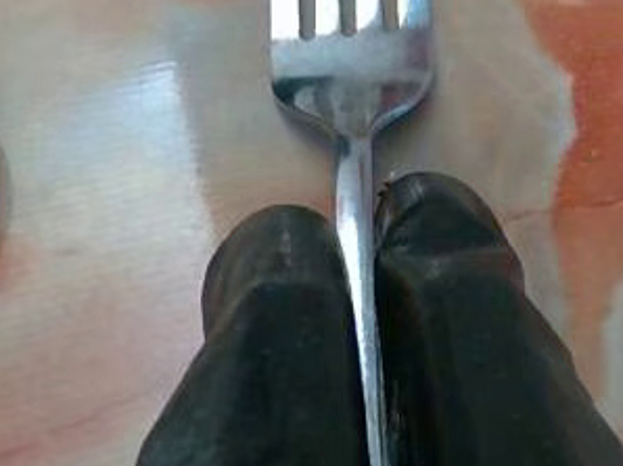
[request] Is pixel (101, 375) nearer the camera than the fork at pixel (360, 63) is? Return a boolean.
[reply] true
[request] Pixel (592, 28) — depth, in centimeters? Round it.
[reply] The camera sees pixel (592, 28) at a depth of 14 centimeters.
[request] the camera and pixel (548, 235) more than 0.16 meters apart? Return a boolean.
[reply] false
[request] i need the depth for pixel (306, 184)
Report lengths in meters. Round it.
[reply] In camera coordinates, pixel (306, 184) has a depth of 0.12 meters.
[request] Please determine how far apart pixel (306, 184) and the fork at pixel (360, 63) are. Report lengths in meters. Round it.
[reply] The vector from pixel (306, 184) to the fork at pixel (360, 63) has a length of 0.02 meters.
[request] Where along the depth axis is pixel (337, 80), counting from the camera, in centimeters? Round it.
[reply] The distance between the lens and pixel (337, 80) is 13 centimeters.
